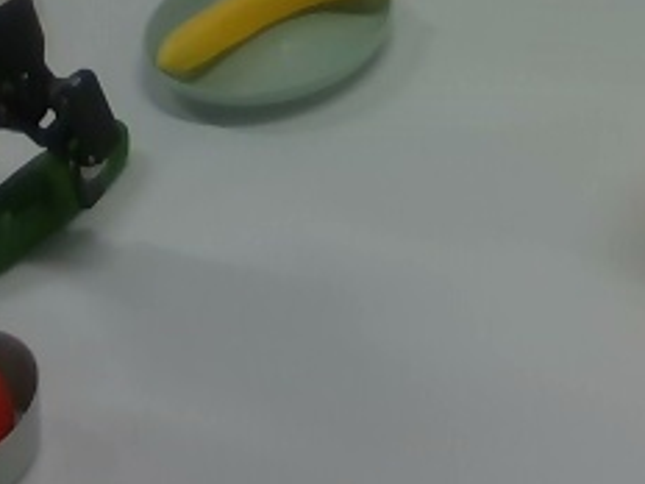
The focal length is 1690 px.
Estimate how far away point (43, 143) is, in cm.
109.9
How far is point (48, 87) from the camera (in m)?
1.083
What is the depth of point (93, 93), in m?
1.088
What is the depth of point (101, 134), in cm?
110.6
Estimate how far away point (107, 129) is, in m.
1.103
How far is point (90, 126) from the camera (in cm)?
108.5
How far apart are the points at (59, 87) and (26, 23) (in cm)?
4.6
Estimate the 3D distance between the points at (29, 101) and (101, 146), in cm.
5.5
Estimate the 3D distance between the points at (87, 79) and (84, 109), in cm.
2.0
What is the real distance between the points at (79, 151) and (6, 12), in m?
0.111
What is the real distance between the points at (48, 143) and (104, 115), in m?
0.041
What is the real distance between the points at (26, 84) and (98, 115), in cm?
5.0
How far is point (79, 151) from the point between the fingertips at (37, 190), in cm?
7.4
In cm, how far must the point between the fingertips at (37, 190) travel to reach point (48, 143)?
7.5
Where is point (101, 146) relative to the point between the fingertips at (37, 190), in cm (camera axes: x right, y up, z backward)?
5.4, 3.5, 6.1
